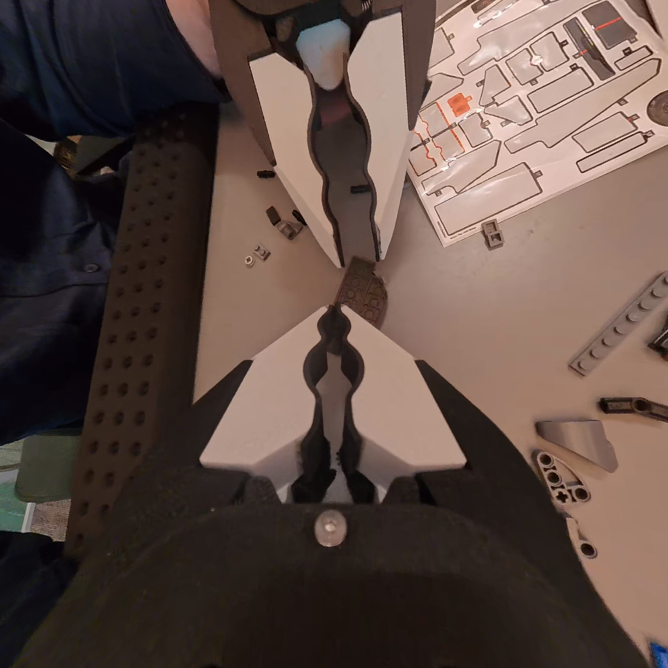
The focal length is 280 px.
the surface at [168, 312] vs the surface at [335, 330] farther:
the surface at [168, 312]
the surface at [14, 381] depth:
24 cm
point-to-point distance the surface at [100, 630]–the surface at [233, 279]:
22 cm
